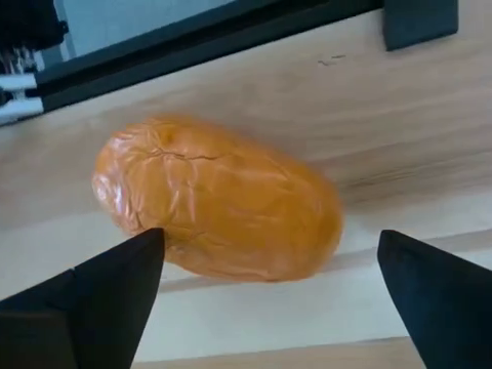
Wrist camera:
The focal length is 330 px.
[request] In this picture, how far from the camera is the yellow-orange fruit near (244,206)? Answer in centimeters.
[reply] around 11.9 cm
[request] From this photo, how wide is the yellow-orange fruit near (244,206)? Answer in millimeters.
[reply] around 54 mm
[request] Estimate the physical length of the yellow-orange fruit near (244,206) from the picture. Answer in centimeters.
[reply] around 10.0 cm
